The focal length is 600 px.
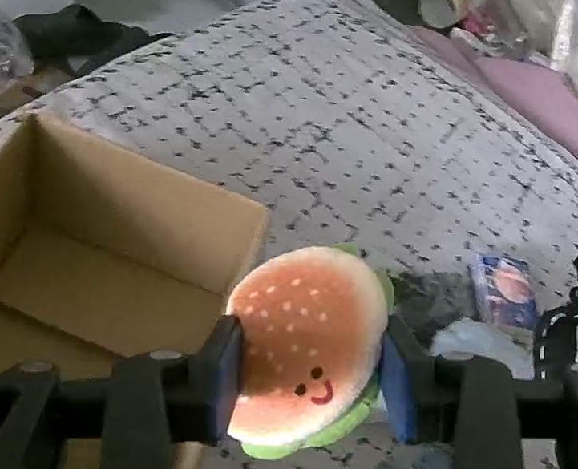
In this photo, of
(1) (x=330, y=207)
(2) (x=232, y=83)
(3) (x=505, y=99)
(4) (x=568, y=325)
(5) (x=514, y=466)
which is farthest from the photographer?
(3) (x=505, y=99)

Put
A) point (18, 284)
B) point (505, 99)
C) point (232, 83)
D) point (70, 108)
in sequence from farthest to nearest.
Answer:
point (505, 99) > point (232, 83) > point (70, 108) > point (18, 284)

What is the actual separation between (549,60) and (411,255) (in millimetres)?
465

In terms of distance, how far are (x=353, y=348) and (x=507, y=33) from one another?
0.780 meters

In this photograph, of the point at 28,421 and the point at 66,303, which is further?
the point at 66,303

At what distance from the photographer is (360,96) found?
0.560m

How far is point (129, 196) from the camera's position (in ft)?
1.092

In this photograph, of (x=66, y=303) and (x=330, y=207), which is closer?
(x=66, y=303)

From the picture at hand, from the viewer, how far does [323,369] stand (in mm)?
131

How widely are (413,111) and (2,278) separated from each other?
40.9 cm

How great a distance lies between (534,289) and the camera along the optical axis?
478 mm

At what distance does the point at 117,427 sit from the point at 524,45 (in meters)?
0.832

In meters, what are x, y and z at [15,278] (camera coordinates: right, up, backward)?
(-0.165, -0.029, -0.335)

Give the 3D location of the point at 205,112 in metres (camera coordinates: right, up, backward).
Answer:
(-0.069, 0.099, -0.480)

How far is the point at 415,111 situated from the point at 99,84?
0.303 meters

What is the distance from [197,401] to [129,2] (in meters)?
1.389

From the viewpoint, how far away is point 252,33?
1.838 ft

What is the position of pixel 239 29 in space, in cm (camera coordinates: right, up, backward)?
(-5.0, 19.9, -55.8)

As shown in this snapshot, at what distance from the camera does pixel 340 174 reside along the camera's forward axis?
1.616 feet

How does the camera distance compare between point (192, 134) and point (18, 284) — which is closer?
point (18, 284)

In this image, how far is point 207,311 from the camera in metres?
0.368

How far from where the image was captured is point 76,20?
42.46 inches

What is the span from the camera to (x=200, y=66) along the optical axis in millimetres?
505
